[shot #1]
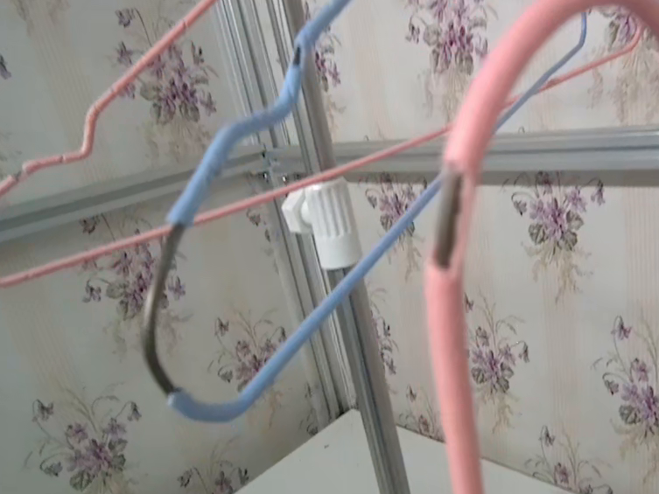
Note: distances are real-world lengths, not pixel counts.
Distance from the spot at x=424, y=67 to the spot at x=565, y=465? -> Roughly 47.3 cm
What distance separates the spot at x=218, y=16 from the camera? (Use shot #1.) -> Roughly 85.3 cm
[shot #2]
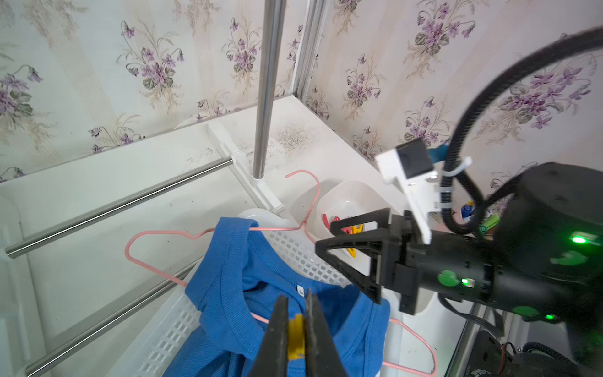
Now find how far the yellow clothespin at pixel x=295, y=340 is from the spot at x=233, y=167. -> Roughly 43.3 cm
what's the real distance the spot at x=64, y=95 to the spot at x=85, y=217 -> Roughly 21.8 cm
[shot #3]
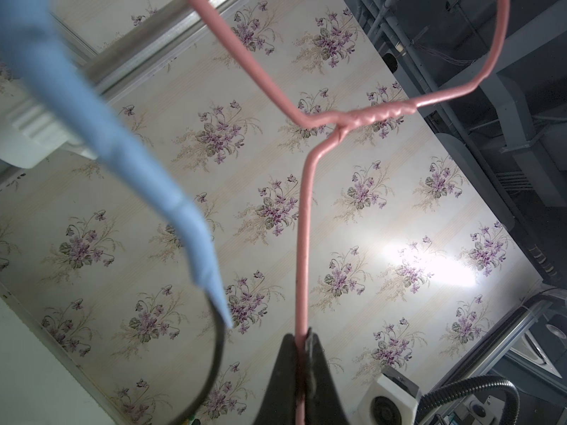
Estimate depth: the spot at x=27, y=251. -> Roughly 54.9 cm
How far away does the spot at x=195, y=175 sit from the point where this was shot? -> Roughly 57.0 cm
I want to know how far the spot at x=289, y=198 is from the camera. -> Roughly 58.8 cm
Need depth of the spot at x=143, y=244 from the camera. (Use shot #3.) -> Roughly 56.6 cm
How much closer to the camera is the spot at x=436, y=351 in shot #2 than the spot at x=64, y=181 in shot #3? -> 18.1 cm
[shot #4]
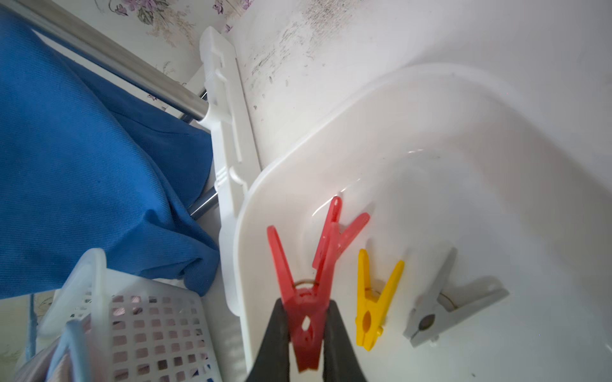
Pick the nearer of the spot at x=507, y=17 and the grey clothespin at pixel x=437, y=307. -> The grey clothespin at pixel x=437, y=307
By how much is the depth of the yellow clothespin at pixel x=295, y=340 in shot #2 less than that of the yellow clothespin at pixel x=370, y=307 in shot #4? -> 5.7 cm
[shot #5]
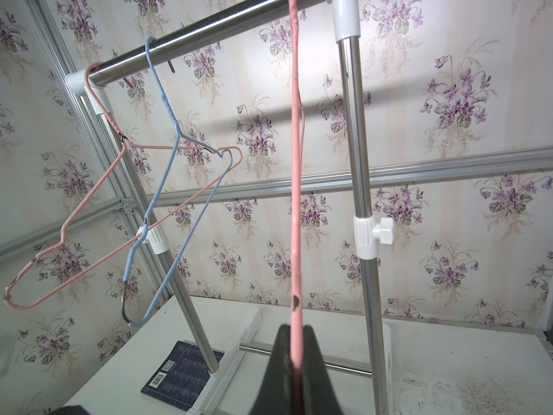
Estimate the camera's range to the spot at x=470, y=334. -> Roughly 52.1 cm
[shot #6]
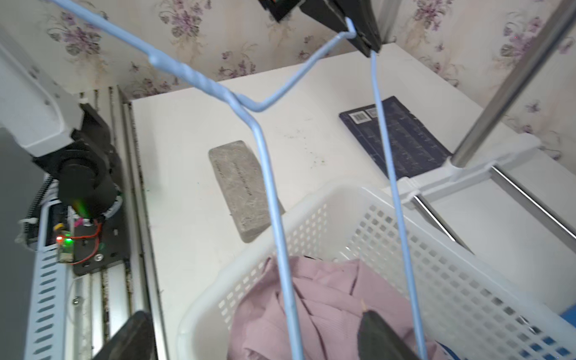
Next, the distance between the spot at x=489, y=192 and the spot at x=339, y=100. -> Roughly 30.4 cm
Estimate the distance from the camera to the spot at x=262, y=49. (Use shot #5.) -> Roughly 54.0 cm
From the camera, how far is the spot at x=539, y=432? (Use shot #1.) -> Roughly 68.1 cm
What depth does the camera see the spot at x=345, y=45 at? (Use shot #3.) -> Roughly 58.9 cm
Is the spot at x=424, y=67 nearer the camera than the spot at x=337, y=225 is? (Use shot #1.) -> No
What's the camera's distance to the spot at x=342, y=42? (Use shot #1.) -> Roughly 75.8 cm
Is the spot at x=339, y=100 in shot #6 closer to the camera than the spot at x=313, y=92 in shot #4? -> No
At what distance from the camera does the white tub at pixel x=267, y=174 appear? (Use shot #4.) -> Roughly 14.4 cm
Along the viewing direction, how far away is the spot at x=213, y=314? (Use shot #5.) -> Roughly 79.9 cm
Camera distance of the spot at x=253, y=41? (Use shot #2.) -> Roughly 56.7 cm
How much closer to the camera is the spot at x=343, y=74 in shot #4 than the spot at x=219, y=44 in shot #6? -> 43.4 cm
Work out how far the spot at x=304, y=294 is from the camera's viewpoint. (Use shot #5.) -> Roughly 74.5 cm
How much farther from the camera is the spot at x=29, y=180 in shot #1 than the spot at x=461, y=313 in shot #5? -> 17.7 cm
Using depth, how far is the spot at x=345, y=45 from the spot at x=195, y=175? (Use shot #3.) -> Roughly 48.1 cm
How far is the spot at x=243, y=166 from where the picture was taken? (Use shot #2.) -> Roughly 45.1 cm
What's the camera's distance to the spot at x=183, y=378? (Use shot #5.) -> Roughly 61.1 cm
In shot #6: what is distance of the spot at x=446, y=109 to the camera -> Roughly 64.4 cm
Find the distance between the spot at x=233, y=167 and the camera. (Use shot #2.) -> Roughly 47.7 cm
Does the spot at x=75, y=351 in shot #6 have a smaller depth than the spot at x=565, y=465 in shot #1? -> Yes
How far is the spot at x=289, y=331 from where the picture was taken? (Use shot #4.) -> Roughly 7.4 cm
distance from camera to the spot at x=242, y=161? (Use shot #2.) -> Roughly 45.8 cm
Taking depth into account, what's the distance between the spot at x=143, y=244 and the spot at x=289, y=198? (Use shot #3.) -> Roughly 34.4 cm
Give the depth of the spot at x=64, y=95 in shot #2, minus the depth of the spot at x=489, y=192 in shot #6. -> -12.9 cm
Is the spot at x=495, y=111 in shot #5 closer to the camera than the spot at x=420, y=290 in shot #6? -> No
